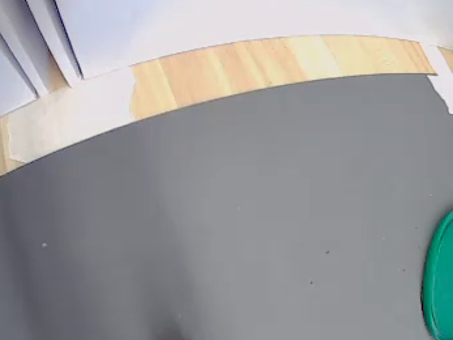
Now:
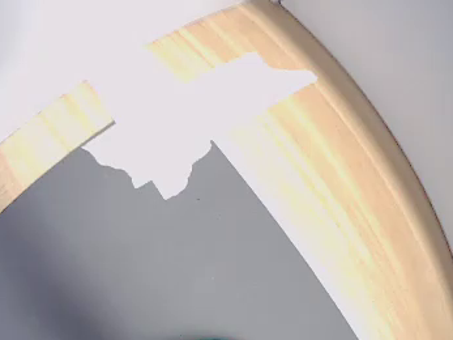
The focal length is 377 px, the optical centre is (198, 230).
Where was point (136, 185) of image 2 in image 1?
[449, 111]
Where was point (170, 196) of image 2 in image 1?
out of view
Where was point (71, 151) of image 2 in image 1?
[420, 72]
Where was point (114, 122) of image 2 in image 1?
[435, 74]
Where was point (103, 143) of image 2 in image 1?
[434, 81]
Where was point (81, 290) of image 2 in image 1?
[430, 148]
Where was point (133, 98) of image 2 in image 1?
[440, 70]
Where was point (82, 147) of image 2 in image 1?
[425, 75]
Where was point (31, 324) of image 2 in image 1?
[402, 152]
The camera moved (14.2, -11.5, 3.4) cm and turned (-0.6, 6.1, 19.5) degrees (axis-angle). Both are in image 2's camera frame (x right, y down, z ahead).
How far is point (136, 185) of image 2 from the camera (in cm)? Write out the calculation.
In image 1: (449, 111)
Lens distortion: too large to triangulate
Estimated depth ≈ 15.4 cm
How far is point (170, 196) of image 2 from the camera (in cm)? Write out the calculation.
In image 1: out of view, so can't triangulate
Estimated depth ≈ 15.6 cm
